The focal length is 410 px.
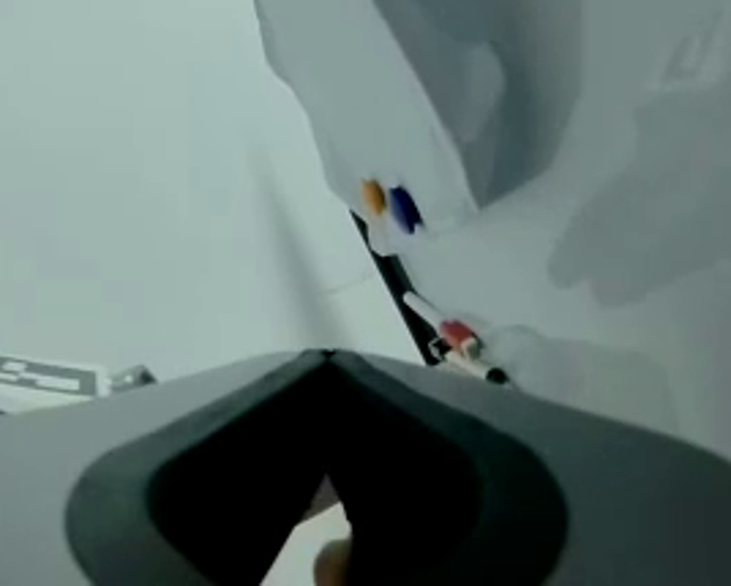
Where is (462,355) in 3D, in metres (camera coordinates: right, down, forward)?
(0.059, 0.040, 0.266)

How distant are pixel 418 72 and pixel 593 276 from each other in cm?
8.0

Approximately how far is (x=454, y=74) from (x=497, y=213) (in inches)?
3.03

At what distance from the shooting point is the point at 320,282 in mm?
763

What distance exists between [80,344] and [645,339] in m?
0.831

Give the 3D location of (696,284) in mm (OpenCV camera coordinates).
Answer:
(73, 3, 83)

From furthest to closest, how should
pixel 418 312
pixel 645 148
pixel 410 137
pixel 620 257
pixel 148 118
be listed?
pixel 148 118, pixel 418 312, pixel 410 137, pixel 620 257, pixel 645 148

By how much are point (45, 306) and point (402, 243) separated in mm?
730

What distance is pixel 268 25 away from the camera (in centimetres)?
24.7

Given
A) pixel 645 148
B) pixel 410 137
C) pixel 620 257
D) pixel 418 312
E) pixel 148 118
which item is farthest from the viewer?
pixel 148 118

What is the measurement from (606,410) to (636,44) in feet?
0.429

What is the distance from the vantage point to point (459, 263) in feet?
0.720

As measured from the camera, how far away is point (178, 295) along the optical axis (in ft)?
2.355

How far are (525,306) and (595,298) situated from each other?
0.161ft

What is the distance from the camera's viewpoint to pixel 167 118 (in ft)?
2.314

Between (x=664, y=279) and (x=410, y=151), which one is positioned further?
(x=410, y=151)

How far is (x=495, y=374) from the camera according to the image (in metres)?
0.243

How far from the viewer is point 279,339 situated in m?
0.750

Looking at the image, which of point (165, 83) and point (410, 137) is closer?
point (410, 137)

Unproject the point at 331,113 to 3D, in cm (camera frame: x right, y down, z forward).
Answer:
(-2.3, -12.2, 26.5)

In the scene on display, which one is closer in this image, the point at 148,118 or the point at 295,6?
the point at 295,6

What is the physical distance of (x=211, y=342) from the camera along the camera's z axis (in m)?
0.730

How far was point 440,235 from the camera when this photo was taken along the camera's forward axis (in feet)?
0.724
